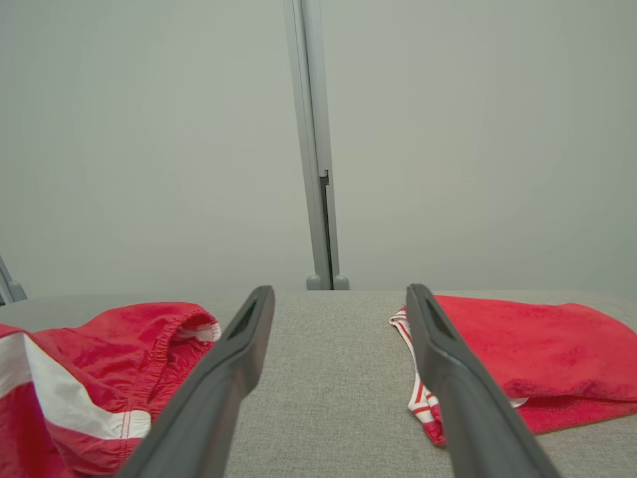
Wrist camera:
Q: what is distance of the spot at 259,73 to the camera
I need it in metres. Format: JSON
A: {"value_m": 0.710}
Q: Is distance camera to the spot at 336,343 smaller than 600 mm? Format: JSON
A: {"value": true}
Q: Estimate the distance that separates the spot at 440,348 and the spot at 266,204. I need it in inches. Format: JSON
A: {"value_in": 29.6}
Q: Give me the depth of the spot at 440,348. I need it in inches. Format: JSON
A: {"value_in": 3.1}
